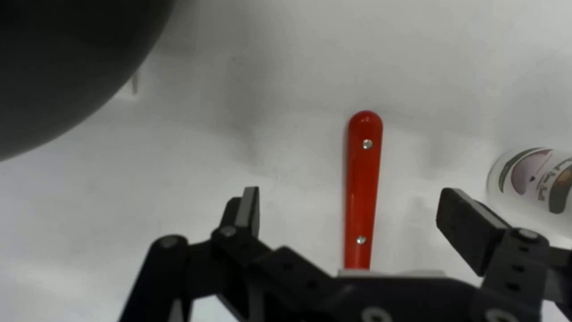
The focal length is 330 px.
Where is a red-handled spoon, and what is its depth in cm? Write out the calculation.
Location: (362, 190)
Opposite edges: (344, 189), (377, 191)
Span in the image = √((377 − 344)² + (191 − 189)²) = 33 px
True span ≈ 1.7 cm
Distance from the camera = focal length × true span / span in the image = 330 × 1.7 / 33 = 17.0 cm
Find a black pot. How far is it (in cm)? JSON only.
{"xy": [62, 66], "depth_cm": 10.1}
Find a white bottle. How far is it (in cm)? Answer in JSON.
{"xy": [532, 192], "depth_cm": 14.6}
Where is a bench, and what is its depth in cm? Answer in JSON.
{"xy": [133, 188], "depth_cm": 18.6}
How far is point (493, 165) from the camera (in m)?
0.177
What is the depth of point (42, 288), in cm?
19.8
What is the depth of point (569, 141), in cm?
17.3
